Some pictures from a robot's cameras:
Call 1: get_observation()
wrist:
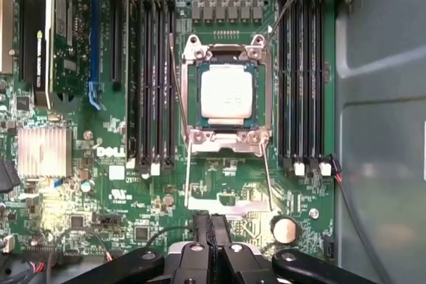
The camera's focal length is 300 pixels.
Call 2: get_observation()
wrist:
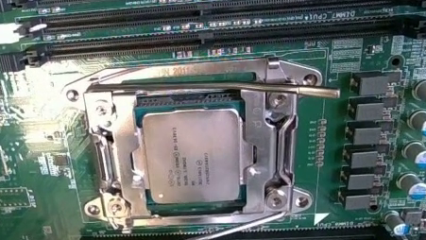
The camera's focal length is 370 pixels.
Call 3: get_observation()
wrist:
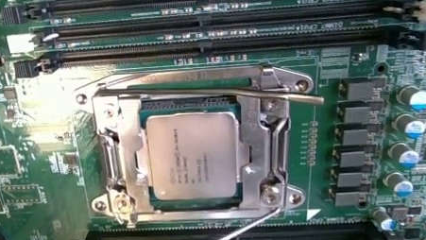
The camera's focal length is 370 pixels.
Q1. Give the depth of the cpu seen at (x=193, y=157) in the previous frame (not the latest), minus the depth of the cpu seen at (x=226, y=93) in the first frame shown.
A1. -0.092 metres

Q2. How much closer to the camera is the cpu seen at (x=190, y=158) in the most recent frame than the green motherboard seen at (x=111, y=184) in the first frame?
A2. 0.094 metres

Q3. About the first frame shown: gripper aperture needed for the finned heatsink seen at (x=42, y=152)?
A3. 0.045 metres

